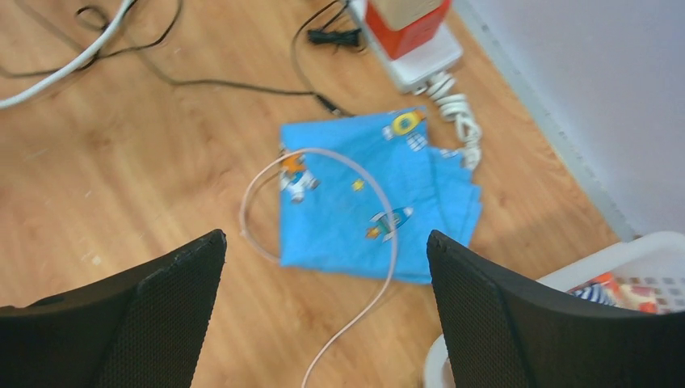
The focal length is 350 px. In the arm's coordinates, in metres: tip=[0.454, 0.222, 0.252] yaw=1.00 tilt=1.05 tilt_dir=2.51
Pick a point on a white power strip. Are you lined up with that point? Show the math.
White power strip: at (434, 56)
Spot straight below the gripper: (314, 248)
Offset right in the image: about 0.127 m
Offset up in the image: about 0.206 m
Image right, in the arm's axes = (cos(yaw), sin(yaw)) = (cos(1.00), sin(1.00)) = (0.540, 0.841)
Image up, in the arm's axes = (-sin(yaw), cos(yaw)) = (-0.841, 0.540)
Move = offset right * image right + offset up * image up = 0.127 * (0.540, 0.841) + 0.206 * (-0.841, 0.540) = (-0.105, 0.218) m
Target = tip + move = (0.454, 0.222) + (-0.105, 0.218) = (0.349, 0.440) m
Distance to move = sqrt((-0.105)^2 + 0.218^2) = 0.242 m
Lined up (within 0.02 m)? 0.242 >= 0.02, so no
